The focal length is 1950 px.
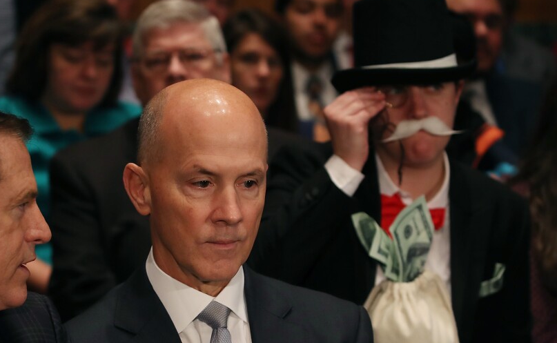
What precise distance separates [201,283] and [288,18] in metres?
6.60

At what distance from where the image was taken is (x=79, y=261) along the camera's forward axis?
23.4 ft

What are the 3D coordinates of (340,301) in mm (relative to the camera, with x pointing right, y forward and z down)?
(161, 5060, 339)

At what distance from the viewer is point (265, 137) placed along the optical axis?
4711 mm

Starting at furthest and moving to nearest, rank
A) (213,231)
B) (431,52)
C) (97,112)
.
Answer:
1. (97,112)
2. (431,52)
3. (213,231)

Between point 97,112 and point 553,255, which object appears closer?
point 553,255

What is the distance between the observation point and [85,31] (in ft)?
29.4

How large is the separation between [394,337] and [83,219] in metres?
2.00

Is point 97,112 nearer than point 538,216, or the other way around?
point 538,216

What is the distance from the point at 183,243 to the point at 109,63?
15.4ft

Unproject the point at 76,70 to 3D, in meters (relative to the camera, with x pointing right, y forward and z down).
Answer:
(-0.93, 9.00, -0.47)

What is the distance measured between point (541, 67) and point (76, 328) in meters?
7.62

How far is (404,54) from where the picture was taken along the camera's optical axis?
609 cm

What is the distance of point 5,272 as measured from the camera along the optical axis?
13.9 feet

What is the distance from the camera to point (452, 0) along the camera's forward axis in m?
10.3

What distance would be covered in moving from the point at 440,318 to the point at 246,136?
1.39 m

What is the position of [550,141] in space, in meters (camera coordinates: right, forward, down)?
(1.03, 7.38, -0.11)

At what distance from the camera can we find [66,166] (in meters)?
7.44

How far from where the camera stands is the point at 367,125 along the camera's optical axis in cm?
614

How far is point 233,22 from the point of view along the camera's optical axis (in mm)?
9771

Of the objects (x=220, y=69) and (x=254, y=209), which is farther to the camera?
(x=220, y=69)

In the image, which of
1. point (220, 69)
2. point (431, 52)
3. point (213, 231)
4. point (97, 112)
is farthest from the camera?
point (97, 112)

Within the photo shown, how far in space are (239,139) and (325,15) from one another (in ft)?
21.7
